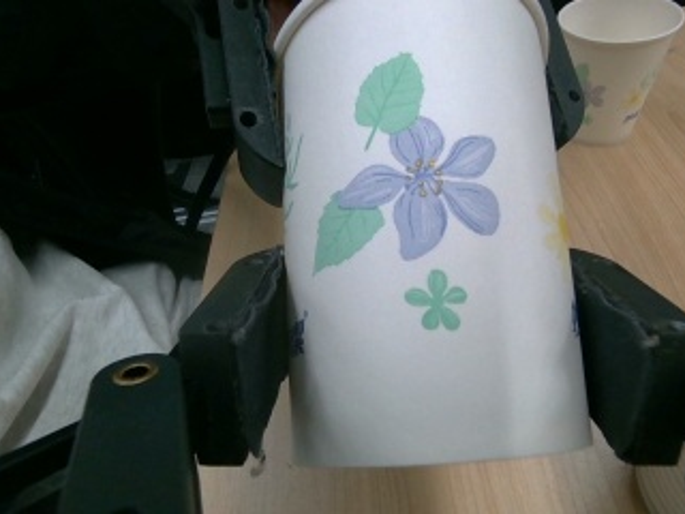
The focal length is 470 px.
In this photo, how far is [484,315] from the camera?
69 mm

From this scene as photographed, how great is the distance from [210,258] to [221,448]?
26.5 cm

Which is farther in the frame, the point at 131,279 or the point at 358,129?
the point at 131,279

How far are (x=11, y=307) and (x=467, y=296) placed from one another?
264 millimetres

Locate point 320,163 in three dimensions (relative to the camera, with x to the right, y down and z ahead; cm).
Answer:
(-0.4, -1.6, 8.2)

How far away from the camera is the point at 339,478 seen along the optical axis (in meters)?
0.212

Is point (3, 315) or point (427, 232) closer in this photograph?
point (427, 232)

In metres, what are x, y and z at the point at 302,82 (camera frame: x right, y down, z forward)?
(-0.008, -0.035, 0.093)

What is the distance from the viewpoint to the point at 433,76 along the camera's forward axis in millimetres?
77

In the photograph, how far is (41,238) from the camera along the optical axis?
31.6cm

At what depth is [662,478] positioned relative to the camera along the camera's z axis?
16.0 centimetres

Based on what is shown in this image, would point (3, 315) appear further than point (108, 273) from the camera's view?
No

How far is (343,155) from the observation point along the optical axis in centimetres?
8.0

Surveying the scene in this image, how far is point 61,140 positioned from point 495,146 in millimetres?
326

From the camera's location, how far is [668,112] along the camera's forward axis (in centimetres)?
32.7

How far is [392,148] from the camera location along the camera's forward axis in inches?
2.99

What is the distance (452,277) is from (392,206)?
1.5 cm
